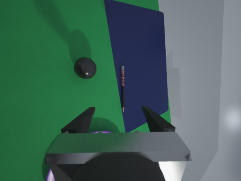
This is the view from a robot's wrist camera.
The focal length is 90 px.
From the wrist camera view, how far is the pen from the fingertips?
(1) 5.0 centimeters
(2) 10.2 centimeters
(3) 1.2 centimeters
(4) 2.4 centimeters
(2)

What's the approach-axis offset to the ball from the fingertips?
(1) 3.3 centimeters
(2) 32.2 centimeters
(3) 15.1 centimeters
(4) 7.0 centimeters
(1)

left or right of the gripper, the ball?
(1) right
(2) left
(2)

